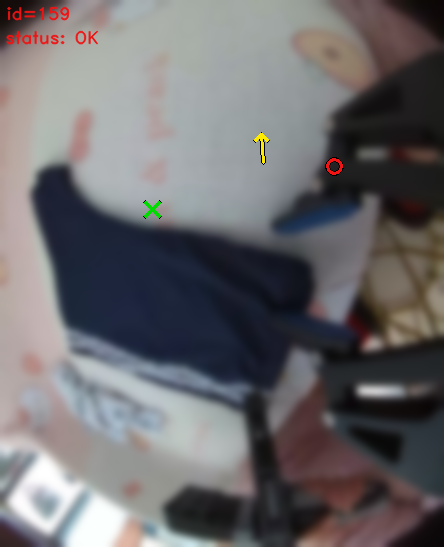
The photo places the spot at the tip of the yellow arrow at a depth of 10.2 centimetres.
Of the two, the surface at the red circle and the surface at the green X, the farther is the surface at the green X.
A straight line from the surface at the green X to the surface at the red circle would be 11.9 centimetres long.
